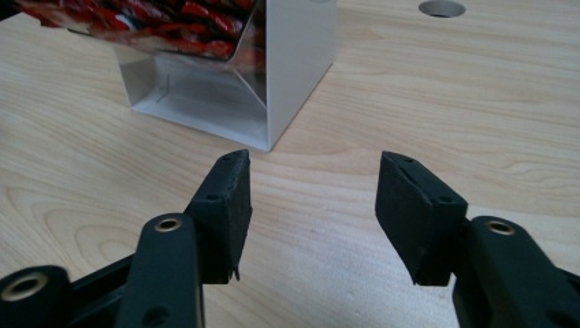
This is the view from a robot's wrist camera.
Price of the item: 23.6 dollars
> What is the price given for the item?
The price given is 23.6 dollars.
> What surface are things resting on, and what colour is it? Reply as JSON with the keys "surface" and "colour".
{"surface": "wood-grain table", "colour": "light beige"}
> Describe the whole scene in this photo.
Two black gripper fingers reach in from the bottom of the view, with an empty gap between them. Beyond them, a white open-fronted box or stand stands on a pale wood-grain table, with shiny red items at its top. A round hole can be seen in the table near the top right.
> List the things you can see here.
There are two black gripper fingers, a white box or stand, some shiny red items, and a wood-grain table with a round hole in it.
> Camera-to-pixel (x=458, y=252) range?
2.9 inches
